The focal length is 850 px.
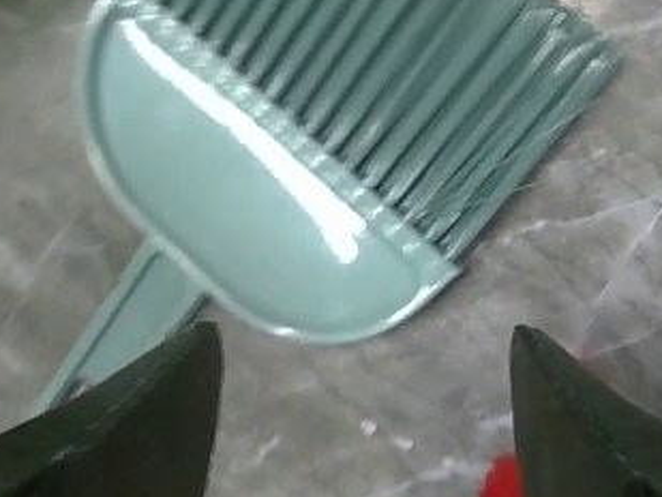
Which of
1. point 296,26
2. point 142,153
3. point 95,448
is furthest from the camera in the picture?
point 142,153

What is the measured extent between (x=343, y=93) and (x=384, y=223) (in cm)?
3.5

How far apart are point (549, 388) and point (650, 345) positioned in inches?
4.04

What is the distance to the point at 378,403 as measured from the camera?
230 millimetres

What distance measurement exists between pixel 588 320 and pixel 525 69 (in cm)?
6.3

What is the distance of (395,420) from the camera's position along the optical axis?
9.03 inches

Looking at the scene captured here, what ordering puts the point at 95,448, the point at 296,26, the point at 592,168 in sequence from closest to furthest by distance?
1. the point at 95,448
2. the point at 592,168
3. the point at 296,26

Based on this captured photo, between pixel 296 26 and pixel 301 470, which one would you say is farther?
pixel 301 470

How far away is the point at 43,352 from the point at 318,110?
0.120 metres

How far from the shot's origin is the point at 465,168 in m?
0.209

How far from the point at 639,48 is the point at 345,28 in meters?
0.072

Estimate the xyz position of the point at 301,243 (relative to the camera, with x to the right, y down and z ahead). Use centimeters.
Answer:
(-0.8, -0.1, 22.9)

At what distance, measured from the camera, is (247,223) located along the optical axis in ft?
0.769

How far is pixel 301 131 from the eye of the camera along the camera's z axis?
0.223 metres

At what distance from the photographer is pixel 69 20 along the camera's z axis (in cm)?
24.5

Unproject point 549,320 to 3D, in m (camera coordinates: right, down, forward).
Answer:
(0.055, 0.018, 0.209)

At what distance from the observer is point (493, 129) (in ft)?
0.674

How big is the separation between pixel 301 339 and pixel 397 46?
8.4 cm

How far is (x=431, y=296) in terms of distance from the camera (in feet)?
0.697

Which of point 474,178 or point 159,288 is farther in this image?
point 159,288

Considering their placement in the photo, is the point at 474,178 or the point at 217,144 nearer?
the point at 474,178

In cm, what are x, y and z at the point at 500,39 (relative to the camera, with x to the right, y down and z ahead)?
(4.1, -5.1, 20.1)

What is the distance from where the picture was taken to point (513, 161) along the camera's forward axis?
20.4 cm
